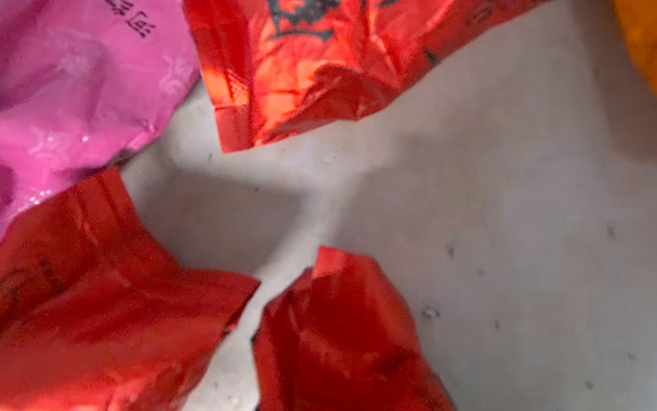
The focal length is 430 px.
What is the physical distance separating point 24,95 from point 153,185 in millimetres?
37

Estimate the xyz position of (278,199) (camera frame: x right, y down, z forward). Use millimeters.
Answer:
(-12, -2, 107)

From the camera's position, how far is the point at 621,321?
91 mm

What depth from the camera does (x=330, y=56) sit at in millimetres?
72

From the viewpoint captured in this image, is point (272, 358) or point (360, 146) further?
point (360, 146)

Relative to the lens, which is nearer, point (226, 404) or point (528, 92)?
point (528, 92)

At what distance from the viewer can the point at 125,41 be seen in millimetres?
94

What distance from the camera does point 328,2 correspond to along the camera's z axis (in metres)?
0.069

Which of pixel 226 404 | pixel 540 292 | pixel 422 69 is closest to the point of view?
pixel 422 69

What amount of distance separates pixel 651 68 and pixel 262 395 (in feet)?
0.278

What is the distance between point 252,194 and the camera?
10.9cm

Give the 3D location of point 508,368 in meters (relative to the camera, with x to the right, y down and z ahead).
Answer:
(0.040, 0.033, 0.098)

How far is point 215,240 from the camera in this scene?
0.113 metres

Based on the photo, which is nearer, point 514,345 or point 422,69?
point 422,69

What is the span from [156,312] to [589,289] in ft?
0.295

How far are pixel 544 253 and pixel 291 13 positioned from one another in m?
0.070

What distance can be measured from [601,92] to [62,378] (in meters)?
0.115

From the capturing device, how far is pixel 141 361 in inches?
3.22

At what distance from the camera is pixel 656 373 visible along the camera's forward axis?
0.090 metres

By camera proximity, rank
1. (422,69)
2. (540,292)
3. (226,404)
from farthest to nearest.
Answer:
(226,404)
(540,292)
(422,69)

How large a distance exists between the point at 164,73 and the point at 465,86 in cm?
6.9

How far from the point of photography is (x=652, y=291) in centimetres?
8.9

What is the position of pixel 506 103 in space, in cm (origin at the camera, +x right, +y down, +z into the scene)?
(3.9, -2.1, 9.1)
